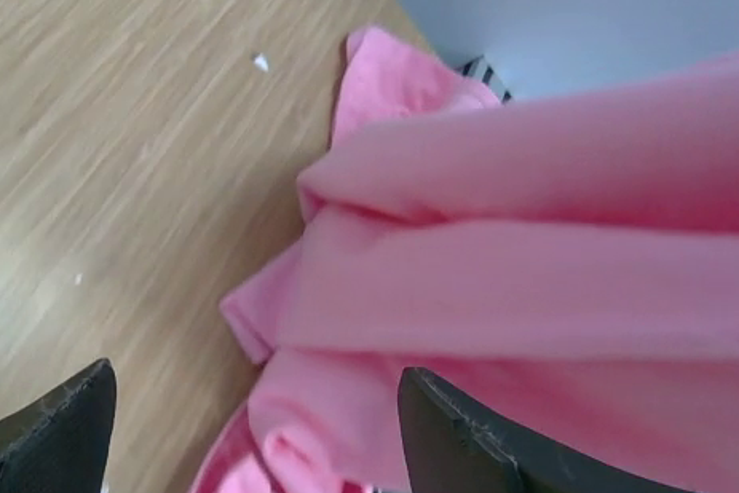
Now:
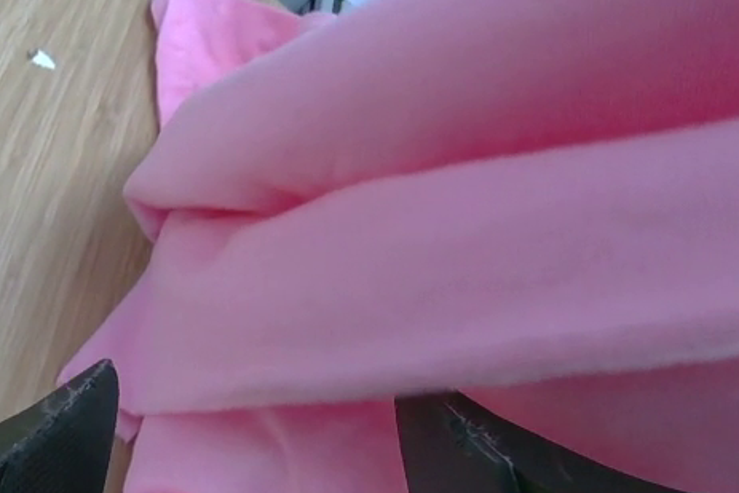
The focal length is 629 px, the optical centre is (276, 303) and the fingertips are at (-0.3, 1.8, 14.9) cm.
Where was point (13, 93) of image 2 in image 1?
[235, 81]
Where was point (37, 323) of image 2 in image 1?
[214, 255]
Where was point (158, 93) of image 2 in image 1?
[337, 110]
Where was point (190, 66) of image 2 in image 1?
[366, 95]
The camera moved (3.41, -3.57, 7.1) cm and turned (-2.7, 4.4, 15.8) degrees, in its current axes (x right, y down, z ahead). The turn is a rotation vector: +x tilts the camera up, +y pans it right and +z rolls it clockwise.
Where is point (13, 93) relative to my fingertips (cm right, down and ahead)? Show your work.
In image 1: (235, 81)
Lens distortion: small
Corrected for the turn = (235, 81) rotated by (2.7, -4.4, -15.8) degrees = (121, 72)
Parallax in x = 121 − 13 = 108 px
Pixels from centre = 121 − 276 = -155 px
Depth = (focal length × move right − pixels from centre × move ahead) ÷ parallax = (629 × 3.41 − (-155) × 7.1) ÷ 108 = (2144.89 − (-1100.5)) ÷ 108 = 3245.39 ÷ 108 = 30.0 cm
Right of the camera = (x − centre x) × depth ÷ focal length = (13 − 276) × 30.0 ÷ 629 = -12.5 cm
Down from the camera = (y − centre y) × depth ÷ focal length = (93 − 303) × 30.0 ÷ 629 = -10.0 cm
From the fingertips = (right, down, depth) − fingertips = (-12.5, -10.0, 30.0) − (-0.3, 1.8, 14.9) = (-12.2, -11.8, 15.1) cm
Between the fingers? no
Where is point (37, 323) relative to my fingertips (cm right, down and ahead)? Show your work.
In image 1: (214, 255)
Lens distortion: small
Corrected for the turn = (214, 255) rotated by (2.7, -4.4, -15.8) degrees = (150, 250)
Parallax in x = 150 − 37 = 113 px
Pixels from centre = 150 − 276 = -126 px
Depth = (focal length × move right − pixels from centre × move ahead) ÷ parallax = (629 × 3.41 − (-126) × 7.1) ÷ 113 = (2144.89 − (-894.6)) ÷ 113 = 3039.49 ÷ 113 = 26.9 cm
Right of the camera = (x − centre x) × depth ÷ focal length = (37 − 276) × 26.9 ÷ 629 = -10.2 cm
Down from the camera = (y − centre y) × depth ÷ focal length = (323 − 303) × 26.9 ÷ 629 = 0.9 cm
From the fingertips = (right, down, depth) − fingertips = (-10.2, 0.9, 26.9) − (-0.3, 1.8, 14.9) = (-9.9, -0.9, 12.0) cm
Between the fingers? no
